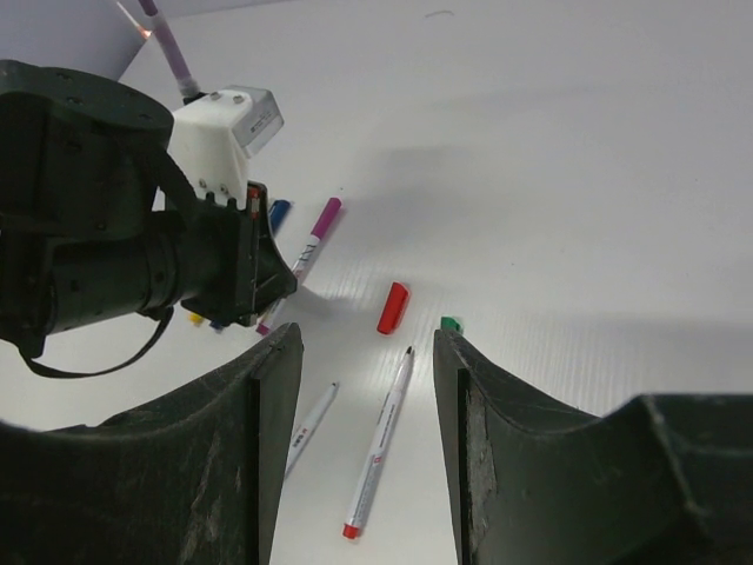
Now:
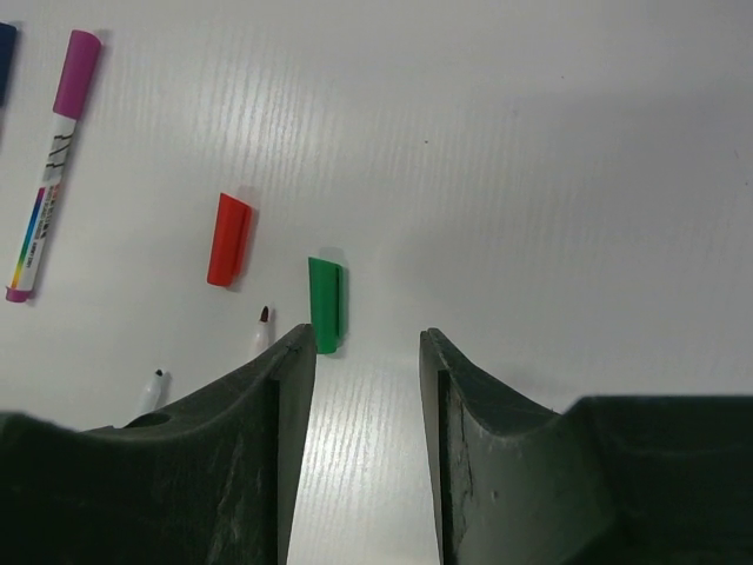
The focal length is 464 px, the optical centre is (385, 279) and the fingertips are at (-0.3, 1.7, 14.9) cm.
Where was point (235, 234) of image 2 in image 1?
[398, 305]
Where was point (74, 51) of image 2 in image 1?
[330, 206]
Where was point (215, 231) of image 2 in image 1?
[386, 302]
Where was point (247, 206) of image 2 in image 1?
[407, 290]
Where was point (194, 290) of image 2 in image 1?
[368, 336]
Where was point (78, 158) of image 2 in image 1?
[316, 258]
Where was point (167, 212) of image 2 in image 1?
[359, 291]
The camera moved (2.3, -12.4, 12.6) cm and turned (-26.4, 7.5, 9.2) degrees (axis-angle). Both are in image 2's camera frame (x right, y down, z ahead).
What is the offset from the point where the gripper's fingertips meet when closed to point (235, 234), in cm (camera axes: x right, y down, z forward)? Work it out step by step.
Match in image 1: (398, 305)
Lens distortion: small
With the camera's turn undone = (398, 305) rotated by (26.4, -7.5, -9.2) degrees = (321, 83)
Shift in y = 83 - 234 = -151 px
Pixels from centre = 83 - 279 = -196 px
Depth = (focal length · move down - pixels from centre · move ahead) / shift = (464 · (-12.4) - (-196) · 12.6) / (-151) = (-5753.6 - (-2469.6)) / (-151) = -3284 / (-151) = 21.7 cm
Right of the camera = (x - centre x) · depth / focal length = (235 - 385) · 21.7 / 464 = -7.0 cm
Down from the camera = (y - centre y) · depth / focal length = (234 - 279) · 21.7 / 464 = -2.1 cm
Offset = (right, down, depth) - fingertips = (-7.0, -2.1, 21.7) - (-0.3, 1.7, 14.9) = (-6.7, -3.8, 6.8) cm
Between the fingers? no
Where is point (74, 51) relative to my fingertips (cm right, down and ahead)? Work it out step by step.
Match in image 1: (330, 206)
Lens distortion: small
With the camera's turn undone = (330, 206) rotated by (26.4, -7.5, -9.2) degrees = (214, -37)
Shift in x = 214 - 74 = 140 px
Pixels from centre = 214 - 385 = -171 px
Depth = (focal length · move right - pixels from centre · move ahead) / shift = (464 · 2.3 - (-171) · 12.6) / 140 = (1067.2 - (-2154.6)) / 140 = 3221.8 / 140 = 23.0 cm
Right of the camera ≈ -15.6 cm
Down from the camera ≈ -11.5 cm
Offset = (right, down, depth) - fingertips = (-15.6, -11.5, 23.0) - (-0.3, 1.7, 14.9) = (-15.3, -13.2, 8.1) cm
Between the fingers? no
